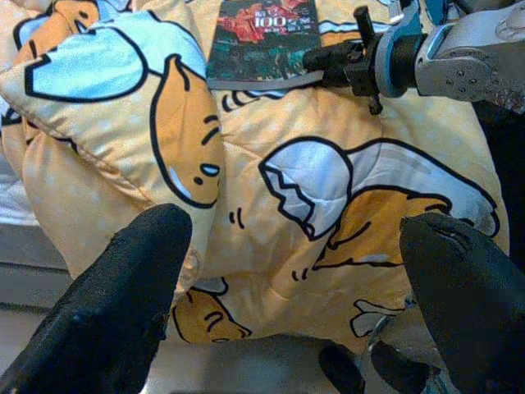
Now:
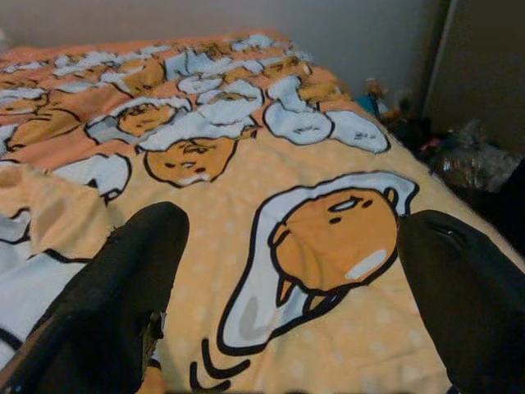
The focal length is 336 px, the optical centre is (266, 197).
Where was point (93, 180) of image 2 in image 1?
out of view
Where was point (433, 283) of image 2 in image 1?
on the gripper
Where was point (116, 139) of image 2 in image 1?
out of view
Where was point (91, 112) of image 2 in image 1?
out of view
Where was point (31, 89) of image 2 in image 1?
out of view
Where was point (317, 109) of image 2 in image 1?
out of view
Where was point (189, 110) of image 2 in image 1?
out of view
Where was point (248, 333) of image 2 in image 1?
[266, 88]
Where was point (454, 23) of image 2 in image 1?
out of view
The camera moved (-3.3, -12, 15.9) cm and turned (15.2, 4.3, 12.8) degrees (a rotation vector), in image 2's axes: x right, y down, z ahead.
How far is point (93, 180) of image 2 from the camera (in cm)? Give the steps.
In image 1: out of view, so can't triangulate
Depth ≈ 42.6 cm
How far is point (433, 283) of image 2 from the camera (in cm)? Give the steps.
In image 1: it moves with the camera, so can't triangulate
Depth ≈ 8.3 cm
